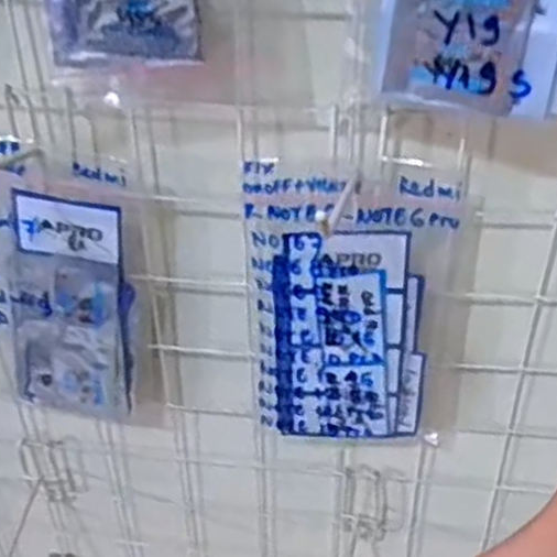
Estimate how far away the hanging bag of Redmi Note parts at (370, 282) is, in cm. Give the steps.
Opposite edges: (330, 165), (330, 439)
Real size ≈ 16.8 cm
Size in the image = 439 − 165 = 274 px
Focal length ≈ 820 px
Distance = focal length × real size ÷ size in the image = 820 × 16.8 ÷ 274 = 50.3 cm
